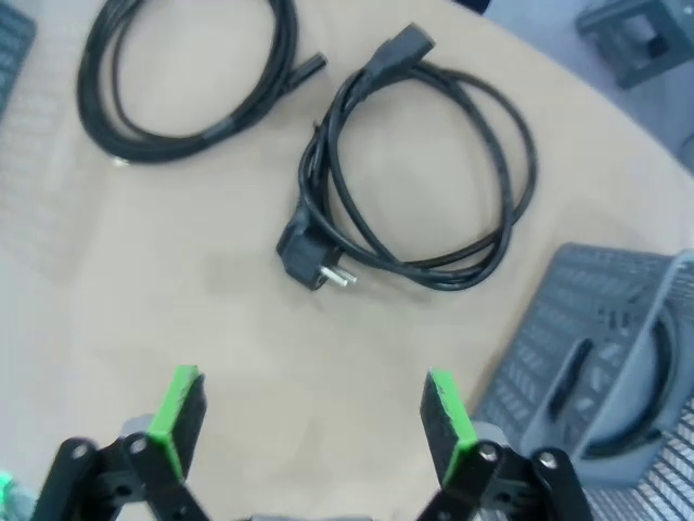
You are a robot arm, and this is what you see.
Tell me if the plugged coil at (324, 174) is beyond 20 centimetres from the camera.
Yep
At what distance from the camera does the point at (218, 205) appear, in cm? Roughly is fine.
About 26 centimetres from the camera.
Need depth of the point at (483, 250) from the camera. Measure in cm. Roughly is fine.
Approximately 27 centimetres.
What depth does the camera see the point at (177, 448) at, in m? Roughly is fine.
Roughly 0.09 metres.
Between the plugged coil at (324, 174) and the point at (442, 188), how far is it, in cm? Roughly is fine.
Looks like 8 centimetres.
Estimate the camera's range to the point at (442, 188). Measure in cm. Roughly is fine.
Approximately 26 centimetres.
